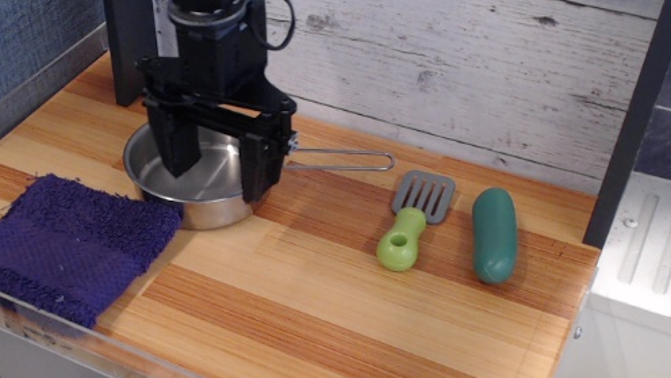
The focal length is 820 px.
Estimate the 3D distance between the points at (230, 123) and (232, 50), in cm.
4.2
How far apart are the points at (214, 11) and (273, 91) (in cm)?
5.5
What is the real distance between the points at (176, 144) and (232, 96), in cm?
6.3
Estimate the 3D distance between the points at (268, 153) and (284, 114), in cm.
2.8
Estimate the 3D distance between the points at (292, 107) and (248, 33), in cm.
4.7
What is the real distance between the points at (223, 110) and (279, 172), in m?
0.05
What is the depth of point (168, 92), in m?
0.47
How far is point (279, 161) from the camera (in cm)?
47.0
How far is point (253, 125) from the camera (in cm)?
44.1
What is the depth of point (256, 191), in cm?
46.3
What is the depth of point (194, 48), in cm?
42.3
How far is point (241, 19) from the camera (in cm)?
41.2
